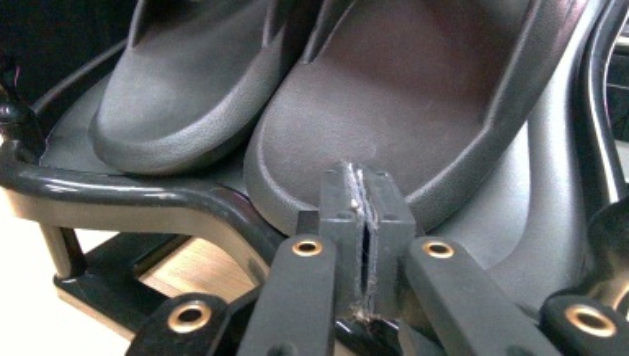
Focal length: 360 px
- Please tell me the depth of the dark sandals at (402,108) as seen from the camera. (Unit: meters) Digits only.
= 0.145
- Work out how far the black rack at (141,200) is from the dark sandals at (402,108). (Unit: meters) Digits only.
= 0.111
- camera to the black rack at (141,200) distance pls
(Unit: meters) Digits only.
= 0.142
